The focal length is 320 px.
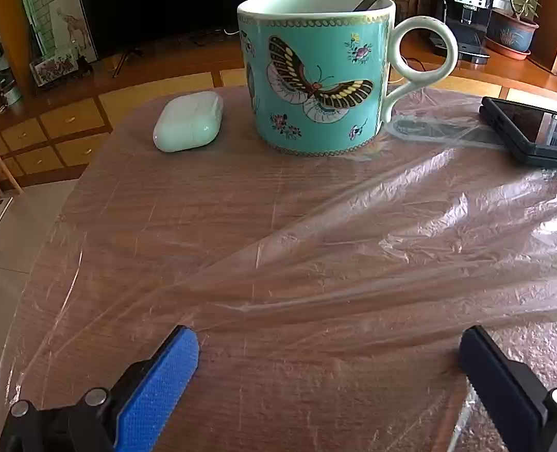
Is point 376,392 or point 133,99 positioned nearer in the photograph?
point 376,392

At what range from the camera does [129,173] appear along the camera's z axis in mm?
184

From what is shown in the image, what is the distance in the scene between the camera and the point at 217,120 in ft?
0.613

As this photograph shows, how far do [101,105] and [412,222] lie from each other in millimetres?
1442

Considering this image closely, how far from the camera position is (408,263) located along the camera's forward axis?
0.122 metres

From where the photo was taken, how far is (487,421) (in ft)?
0.252

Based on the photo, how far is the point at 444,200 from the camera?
0.462 feet

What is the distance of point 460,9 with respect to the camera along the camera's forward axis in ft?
2.535

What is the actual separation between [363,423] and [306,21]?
15.6 cm

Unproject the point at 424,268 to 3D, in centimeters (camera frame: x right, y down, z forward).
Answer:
(6.0, 1.7, 11.9)

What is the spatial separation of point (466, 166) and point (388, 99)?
0.191ft

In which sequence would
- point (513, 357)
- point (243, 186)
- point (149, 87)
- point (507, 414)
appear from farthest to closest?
point (149, 87) > point (243, 186) > point (513, 357) > point (507, 414)

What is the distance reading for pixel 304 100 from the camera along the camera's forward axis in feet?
0.471

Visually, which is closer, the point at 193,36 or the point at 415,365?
the point at 415,365

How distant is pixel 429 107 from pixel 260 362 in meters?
0.195

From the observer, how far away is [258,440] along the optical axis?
8.8 centimetres

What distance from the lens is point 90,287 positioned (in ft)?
0.441

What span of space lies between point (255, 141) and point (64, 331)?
14.8cm

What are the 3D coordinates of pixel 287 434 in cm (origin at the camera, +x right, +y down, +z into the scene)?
(0.0, 6.9, 8.8)

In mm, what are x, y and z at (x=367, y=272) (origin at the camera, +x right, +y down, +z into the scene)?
(35, 18, 122)

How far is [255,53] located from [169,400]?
14.8cm

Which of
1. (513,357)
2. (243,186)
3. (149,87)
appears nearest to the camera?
(513,357)
